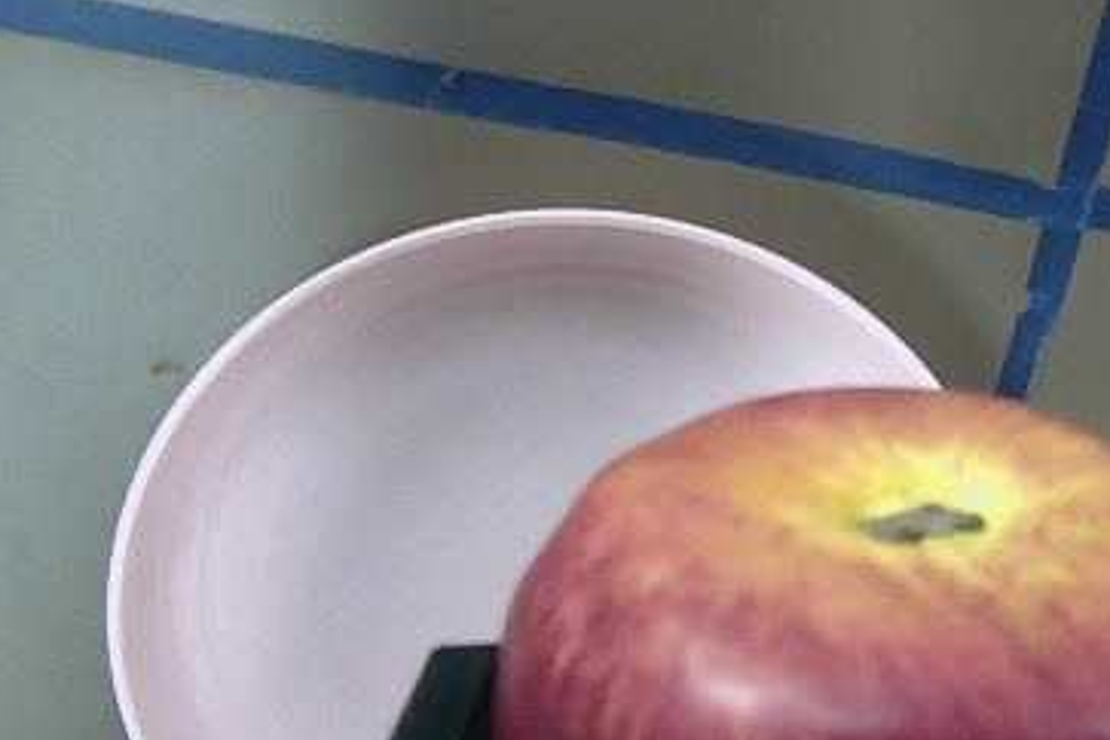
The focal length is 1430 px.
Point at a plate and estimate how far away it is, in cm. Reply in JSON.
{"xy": [350, 484], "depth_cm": 31.8}
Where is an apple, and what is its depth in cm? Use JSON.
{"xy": [888, 704], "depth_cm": 11.3}
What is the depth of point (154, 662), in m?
0.310
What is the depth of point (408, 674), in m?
0.333
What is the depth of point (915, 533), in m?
0.130
